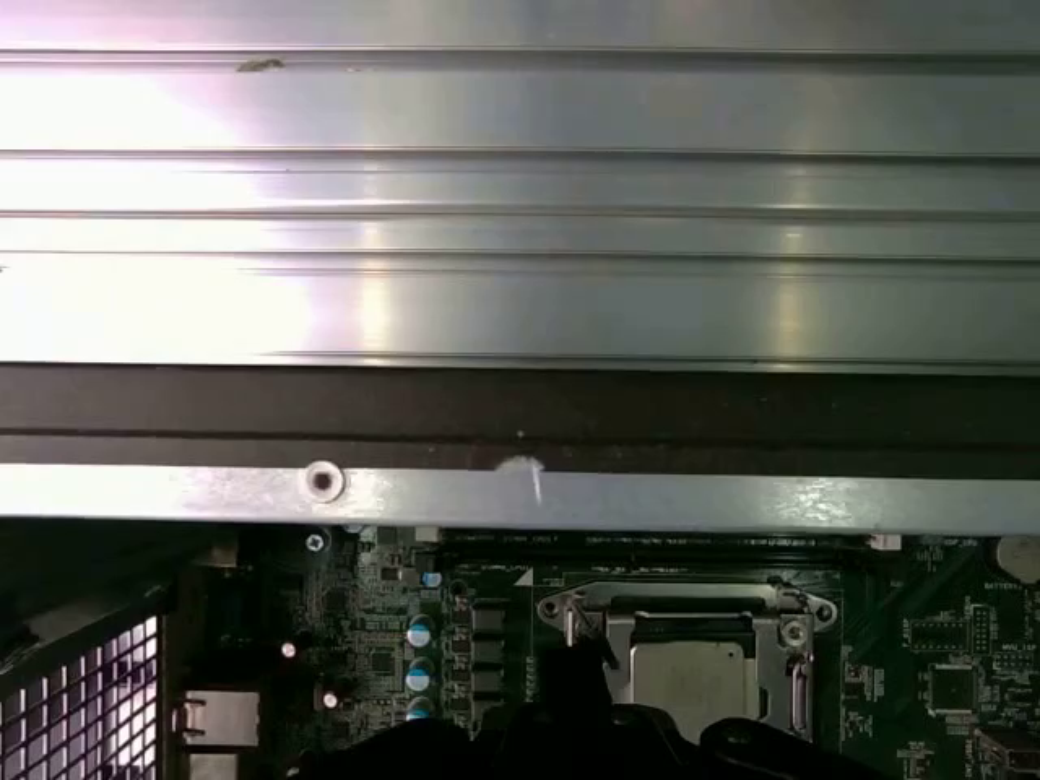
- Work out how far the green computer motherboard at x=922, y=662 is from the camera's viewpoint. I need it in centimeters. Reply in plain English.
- Around 22.0 centimetres.
